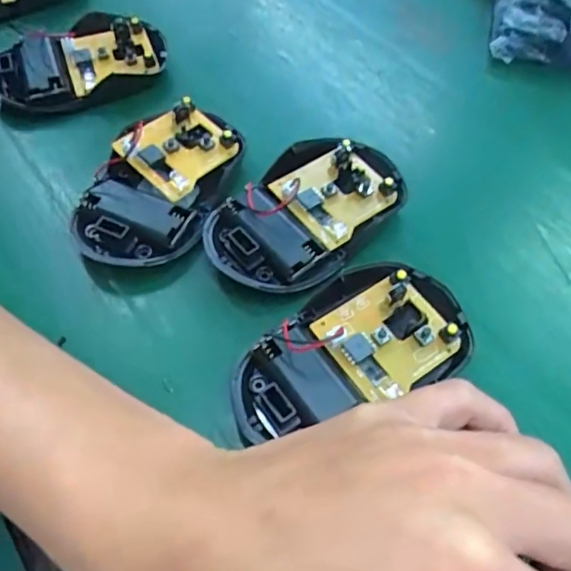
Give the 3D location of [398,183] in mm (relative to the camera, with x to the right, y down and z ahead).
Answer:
(52, -47, 253)

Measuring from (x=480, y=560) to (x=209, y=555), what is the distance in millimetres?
61

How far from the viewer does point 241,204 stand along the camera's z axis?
0.240m

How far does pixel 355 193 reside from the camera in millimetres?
254

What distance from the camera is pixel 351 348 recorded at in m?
0.207

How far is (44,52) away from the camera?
29.7 cm

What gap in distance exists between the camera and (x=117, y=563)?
5.15 inches

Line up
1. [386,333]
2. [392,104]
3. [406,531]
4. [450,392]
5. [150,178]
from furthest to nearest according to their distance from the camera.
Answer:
1. [392,104]
2. [150,178]
3. [386,333]
4. [450,392]
5. [406,531]

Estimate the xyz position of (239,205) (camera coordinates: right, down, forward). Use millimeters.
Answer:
(-20, -35, 240)

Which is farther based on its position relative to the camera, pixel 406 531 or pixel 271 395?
pixel 271 395

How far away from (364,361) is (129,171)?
0.140 metres

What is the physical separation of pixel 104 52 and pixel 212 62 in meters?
0.143

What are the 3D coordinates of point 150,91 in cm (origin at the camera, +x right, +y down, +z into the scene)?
(-7.6, -11.0, 30.8)

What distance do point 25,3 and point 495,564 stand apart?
0.389 metres

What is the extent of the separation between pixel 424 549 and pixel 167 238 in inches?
6.26

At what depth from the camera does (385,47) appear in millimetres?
325

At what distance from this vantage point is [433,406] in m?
0.172

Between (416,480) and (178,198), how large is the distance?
6.48 inches

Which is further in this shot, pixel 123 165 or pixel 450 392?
pixel 123 165

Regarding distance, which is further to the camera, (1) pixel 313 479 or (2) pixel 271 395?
(2) pixel 271 395

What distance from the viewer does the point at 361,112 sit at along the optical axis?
0.979ft

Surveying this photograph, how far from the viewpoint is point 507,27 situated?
0.307 metres

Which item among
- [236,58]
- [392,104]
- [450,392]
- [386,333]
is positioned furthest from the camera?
[236,58]
